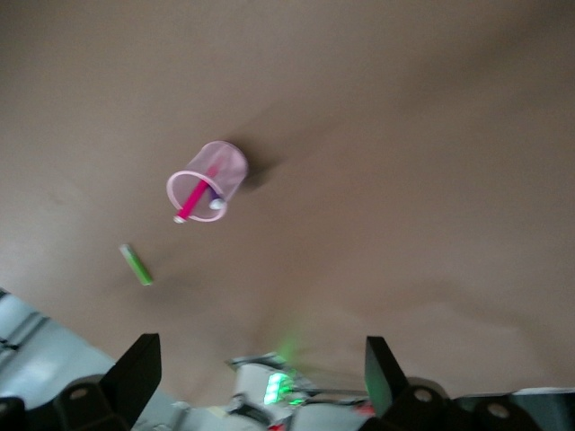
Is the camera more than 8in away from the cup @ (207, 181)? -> Yes
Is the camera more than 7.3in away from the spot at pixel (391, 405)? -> No
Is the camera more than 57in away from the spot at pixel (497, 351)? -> No
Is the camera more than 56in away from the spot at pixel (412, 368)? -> No
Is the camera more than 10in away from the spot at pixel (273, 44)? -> Yes
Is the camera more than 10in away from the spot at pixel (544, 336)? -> Yes
